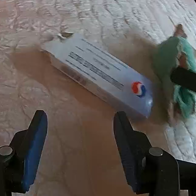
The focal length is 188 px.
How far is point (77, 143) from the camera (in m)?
0.158
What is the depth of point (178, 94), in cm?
19.1
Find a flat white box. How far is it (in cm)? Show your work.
Location: (100, 76)
Edge pixels: (50, 39), (151, 107)
Size in pixels = √((151 - 50)² + (107 - 39)²) = 122 px
Real size ≈ 12.4 cm
Depth = focal length · real size / size in pixels = 188 · 12.4 / 122 = 19.1 cm
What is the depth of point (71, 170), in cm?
14.3
